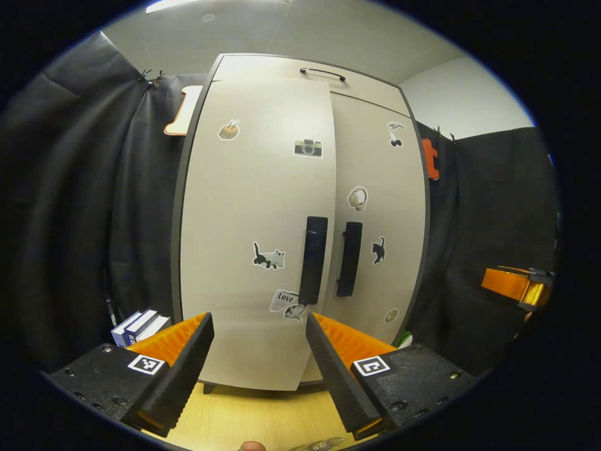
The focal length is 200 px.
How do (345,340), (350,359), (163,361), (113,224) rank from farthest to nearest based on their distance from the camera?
(113,224), (345,340), (350,359), (163,361)

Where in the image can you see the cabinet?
[218,70]

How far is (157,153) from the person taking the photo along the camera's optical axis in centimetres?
28.9

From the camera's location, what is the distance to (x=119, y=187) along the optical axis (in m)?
0.24

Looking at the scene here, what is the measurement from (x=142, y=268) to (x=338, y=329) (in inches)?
13.78

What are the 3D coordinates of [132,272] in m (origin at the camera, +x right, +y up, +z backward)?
(-0.299, -0.099, -0.258)

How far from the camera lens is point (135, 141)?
260mm

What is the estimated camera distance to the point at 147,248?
0.922 feet

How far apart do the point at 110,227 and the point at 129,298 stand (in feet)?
0.52

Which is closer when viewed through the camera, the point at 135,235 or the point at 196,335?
the point at 196,335

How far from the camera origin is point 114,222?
239mm

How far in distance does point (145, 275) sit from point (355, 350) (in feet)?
1.20

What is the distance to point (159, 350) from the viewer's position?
0.211ft

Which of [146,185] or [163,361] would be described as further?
[146,185]

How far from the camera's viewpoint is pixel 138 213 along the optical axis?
27.3cm

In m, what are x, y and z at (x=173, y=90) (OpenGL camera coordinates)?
(-0.272, 0.368, -0.293)

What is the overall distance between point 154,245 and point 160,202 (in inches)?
3.64

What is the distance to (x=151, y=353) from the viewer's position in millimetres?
59
